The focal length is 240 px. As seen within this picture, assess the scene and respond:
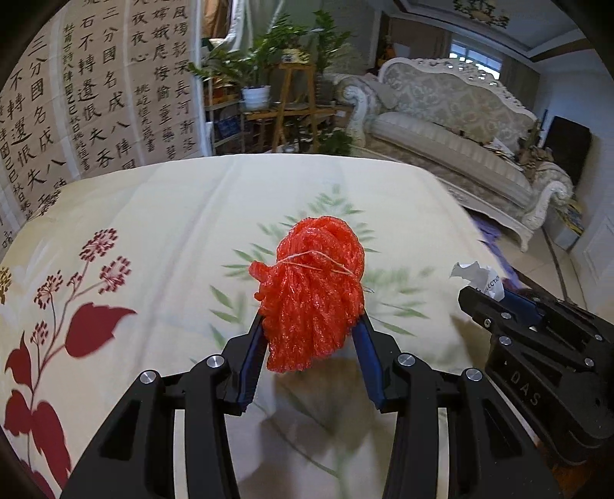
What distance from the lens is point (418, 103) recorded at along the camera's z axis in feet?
5.185

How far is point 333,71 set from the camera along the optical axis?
2.368 metres

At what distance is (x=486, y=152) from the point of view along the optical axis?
1137mm

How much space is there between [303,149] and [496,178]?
51.99 inches

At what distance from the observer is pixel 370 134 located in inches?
58.32

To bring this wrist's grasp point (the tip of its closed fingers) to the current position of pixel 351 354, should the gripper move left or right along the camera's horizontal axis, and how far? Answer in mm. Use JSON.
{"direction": "right", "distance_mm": 26}

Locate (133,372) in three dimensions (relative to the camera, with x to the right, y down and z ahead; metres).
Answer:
(-0.118, 0.076, 0.110)

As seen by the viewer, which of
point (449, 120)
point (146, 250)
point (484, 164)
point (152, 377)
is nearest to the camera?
point (152, 377)

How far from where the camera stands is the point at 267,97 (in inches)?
40.41

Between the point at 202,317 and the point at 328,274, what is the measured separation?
100 mm

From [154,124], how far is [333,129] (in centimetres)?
126.5

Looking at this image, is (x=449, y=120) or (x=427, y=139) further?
(x=449, y=120)

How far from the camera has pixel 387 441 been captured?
0.100m

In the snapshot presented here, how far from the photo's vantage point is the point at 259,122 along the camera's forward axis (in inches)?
51.84

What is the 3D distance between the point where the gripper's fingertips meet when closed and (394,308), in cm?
7.2

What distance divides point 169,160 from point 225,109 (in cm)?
57.2

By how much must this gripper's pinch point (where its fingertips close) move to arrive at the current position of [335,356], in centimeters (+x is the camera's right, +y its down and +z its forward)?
(1.6, 2.6, 0.7)

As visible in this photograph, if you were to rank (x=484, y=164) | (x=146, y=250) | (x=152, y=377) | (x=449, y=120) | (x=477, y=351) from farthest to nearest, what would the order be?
(x=449, y=120) → (x=484, y=164) → (x=146, y=250) → (x=477, y=351) → (x=152, y=377)

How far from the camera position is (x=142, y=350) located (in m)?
0.122

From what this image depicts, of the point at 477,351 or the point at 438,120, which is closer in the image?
the point at 477,351

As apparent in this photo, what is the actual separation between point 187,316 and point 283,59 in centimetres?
136.3

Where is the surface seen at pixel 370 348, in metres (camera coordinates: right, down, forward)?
(0.023, 0.035, 0.084)

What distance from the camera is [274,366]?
0.091 meters

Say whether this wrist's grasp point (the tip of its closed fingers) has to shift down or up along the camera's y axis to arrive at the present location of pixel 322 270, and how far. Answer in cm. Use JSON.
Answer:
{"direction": "up", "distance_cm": 3.0}

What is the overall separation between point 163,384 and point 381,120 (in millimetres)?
1711

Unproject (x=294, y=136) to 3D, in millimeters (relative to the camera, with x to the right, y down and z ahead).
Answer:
(-99, -772, 1348)
